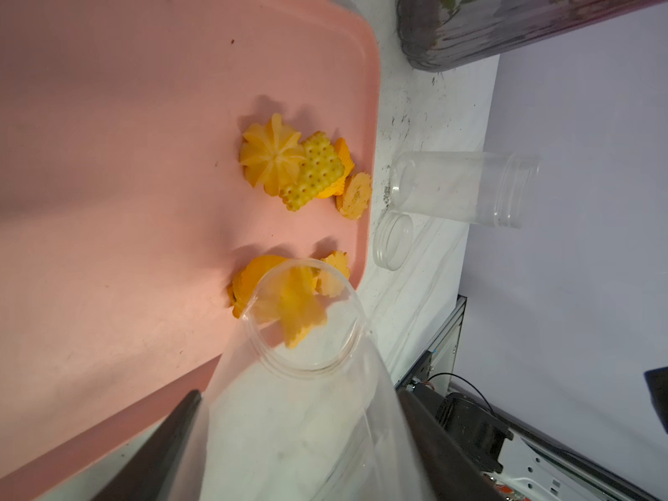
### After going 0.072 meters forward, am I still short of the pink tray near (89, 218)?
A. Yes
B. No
B

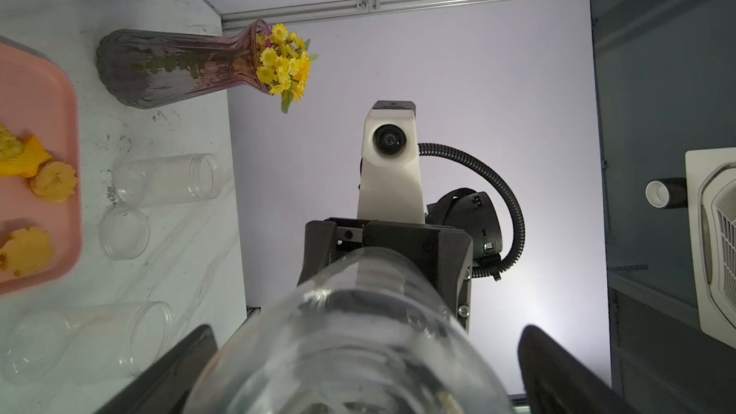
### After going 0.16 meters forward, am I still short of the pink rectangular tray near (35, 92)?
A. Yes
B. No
A

